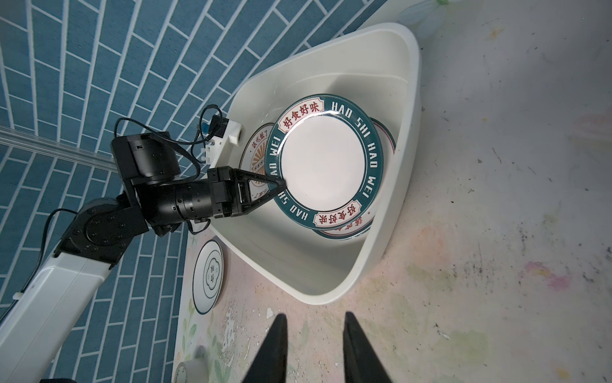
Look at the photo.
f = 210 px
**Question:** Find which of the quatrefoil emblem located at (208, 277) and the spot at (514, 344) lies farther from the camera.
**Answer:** The quatrefoil emblem located at (208, 277).

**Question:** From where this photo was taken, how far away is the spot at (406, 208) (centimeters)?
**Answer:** Its depth is about 28.1cm.

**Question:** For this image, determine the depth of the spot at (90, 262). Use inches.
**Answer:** About 9.7in.

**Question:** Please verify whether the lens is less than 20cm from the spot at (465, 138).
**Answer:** no

